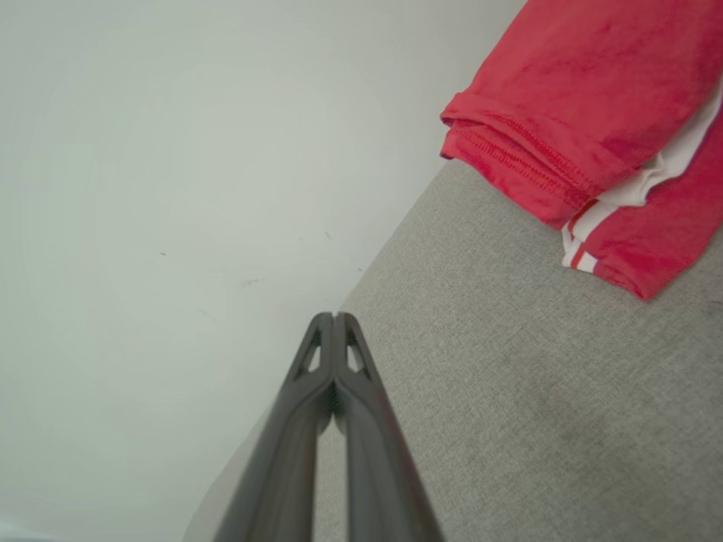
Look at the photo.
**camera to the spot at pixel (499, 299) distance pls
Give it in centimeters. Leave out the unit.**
21.4

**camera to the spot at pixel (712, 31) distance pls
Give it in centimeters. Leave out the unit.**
11.9

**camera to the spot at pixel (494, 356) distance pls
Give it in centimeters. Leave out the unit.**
20.2

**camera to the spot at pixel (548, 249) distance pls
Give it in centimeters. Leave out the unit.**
19.6

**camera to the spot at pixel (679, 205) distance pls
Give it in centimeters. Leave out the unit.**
13.6

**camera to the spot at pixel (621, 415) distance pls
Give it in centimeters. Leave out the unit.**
14.2

